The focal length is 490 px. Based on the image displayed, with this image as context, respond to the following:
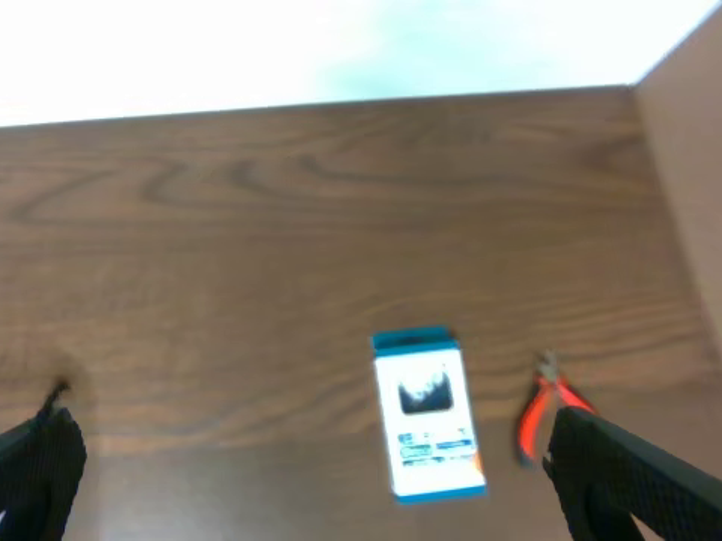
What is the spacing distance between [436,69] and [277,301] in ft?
0.967

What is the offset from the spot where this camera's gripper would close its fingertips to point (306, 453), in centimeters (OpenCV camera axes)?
(-4.0, 13.1, 34.4)

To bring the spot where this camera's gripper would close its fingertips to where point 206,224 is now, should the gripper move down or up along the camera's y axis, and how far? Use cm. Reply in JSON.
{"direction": "up", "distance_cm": 8.2}

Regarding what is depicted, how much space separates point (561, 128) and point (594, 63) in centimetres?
7.3

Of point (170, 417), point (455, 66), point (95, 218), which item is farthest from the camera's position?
point (455, 66)

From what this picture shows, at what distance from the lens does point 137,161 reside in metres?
0.501

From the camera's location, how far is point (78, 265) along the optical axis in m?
0.462

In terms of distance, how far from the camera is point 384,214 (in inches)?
20.30

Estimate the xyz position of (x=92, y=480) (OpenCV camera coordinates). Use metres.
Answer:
(-0.238, 0.186, 0.409)

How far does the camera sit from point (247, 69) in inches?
18.59

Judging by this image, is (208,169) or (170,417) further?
(208,169)

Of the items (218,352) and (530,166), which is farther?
(530,166)

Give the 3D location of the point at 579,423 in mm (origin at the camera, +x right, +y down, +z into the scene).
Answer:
(39, 27, 91)

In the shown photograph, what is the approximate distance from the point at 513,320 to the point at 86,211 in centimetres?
44.8

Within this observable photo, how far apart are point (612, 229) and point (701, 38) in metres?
0.198

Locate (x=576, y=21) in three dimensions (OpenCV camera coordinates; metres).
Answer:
(0.206, -0.240, 0.489)

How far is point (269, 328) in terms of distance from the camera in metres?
0.467

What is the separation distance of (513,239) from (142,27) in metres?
0.406

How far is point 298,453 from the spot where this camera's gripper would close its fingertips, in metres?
0.370

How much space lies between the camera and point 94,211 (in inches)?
18.87

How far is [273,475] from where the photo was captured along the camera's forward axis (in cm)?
42.9

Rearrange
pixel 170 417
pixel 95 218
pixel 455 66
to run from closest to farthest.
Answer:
pixel 170 417 < pixel 95 218 < pixel 455 66

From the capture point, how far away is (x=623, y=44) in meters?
0.531

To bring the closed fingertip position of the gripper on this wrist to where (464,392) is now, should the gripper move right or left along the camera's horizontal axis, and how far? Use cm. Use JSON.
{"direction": "right", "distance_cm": 10.1}

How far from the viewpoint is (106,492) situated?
40.7 cm

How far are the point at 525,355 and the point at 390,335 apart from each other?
13.2cm
